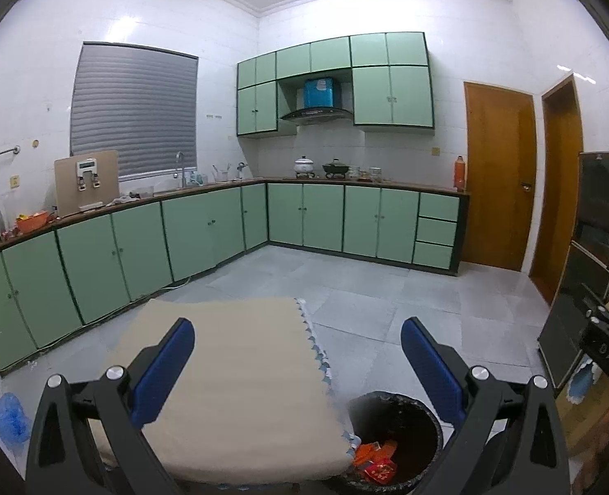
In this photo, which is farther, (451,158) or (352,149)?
(352,149)

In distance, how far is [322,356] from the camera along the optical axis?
554mm

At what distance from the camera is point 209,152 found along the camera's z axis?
263.9 centimetres

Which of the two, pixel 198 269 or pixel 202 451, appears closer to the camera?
pixel 202 451

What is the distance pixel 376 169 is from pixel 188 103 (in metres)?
2.129

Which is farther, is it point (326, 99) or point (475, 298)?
point (326, 99)

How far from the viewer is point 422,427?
547 mm

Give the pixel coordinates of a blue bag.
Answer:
(8, 418)

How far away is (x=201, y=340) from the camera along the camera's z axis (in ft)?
1.960

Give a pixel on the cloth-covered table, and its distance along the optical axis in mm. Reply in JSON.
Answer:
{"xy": [235, 364], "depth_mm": 524}

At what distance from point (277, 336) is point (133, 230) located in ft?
4.940

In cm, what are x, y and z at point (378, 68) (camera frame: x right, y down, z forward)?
(74.2, -177.2, 195.3)

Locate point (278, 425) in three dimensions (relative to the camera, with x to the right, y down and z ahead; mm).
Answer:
(-44, 320, 372)

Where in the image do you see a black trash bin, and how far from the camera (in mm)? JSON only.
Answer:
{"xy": [395, 442], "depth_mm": 615}

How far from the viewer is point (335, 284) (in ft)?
6.730

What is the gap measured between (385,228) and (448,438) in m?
1.912

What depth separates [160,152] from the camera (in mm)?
2069

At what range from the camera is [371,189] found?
2280 millimetres

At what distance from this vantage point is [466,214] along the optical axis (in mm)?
1900

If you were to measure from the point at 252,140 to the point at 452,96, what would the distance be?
2.640 meters
